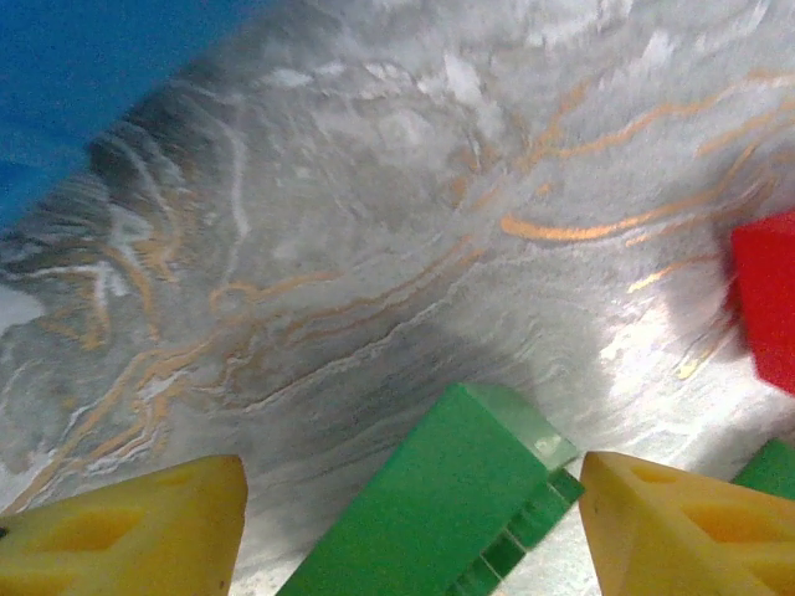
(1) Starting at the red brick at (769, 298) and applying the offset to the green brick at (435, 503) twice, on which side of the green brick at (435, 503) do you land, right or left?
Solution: Left.
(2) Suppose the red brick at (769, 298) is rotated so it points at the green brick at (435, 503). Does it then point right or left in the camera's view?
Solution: Left.
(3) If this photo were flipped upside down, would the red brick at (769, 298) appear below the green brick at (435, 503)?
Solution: Yes.
